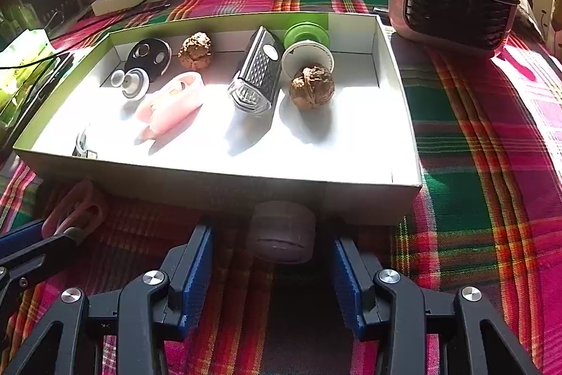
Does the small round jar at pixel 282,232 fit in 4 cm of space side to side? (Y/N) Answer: Y
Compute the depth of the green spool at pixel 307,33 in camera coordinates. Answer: 18.5 cm
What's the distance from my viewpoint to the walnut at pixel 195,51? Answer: 19.9 cm
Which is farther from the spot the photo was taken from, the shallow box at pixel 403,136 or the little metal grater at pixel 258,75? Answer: the little metal grater
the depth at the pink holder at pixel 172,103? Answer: 17.7 cm
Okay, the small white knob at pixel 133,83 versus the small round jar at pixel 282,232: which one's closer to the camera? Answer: the small round jar
